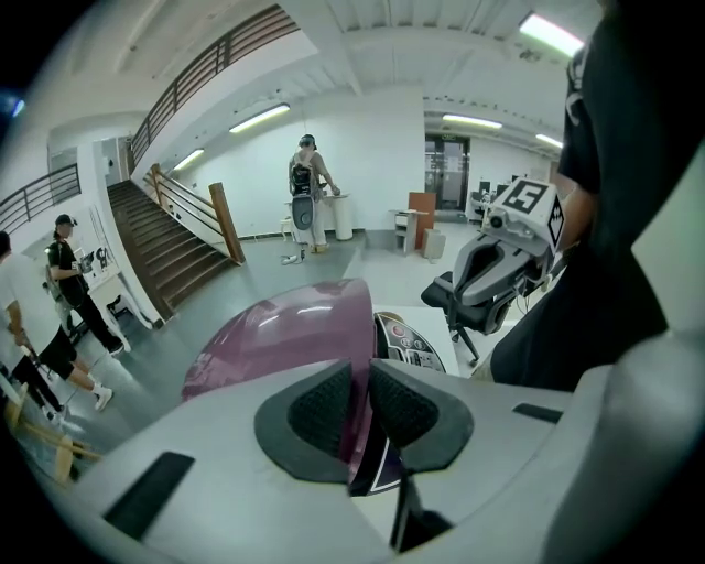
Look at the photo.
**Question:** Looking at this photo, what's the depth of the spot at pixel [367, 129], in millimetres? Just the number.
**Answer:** 2101

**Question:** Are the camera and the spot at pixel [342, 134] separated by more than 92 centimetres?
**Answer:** Yes.

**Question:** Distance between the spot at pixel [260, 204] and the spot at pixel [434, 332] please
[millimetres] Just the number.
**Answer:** 3877

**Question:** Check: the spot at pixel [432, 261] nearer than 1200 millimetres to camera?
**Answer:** No.

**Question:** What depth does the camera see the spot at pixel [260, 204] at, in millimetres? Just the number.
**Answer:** 3060

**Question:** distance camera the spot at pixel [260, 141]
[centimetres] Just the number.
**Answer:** 236.1

